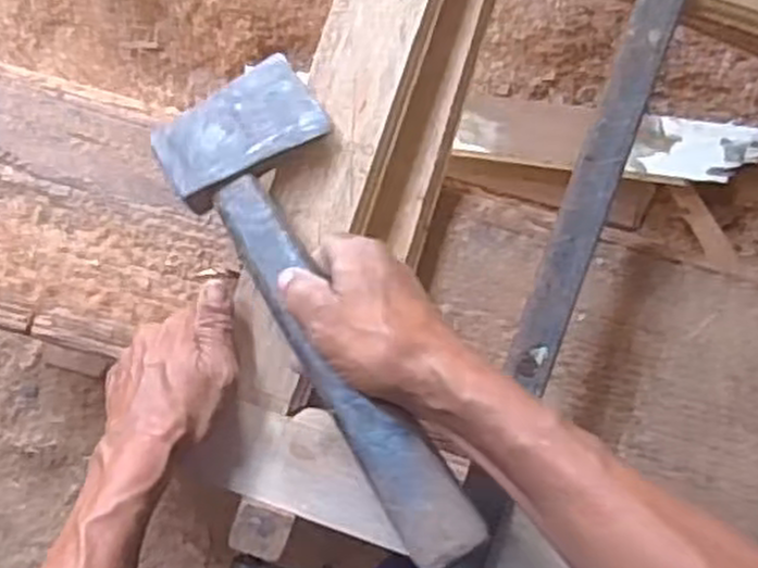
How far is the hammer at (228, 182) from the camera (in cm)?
51.5
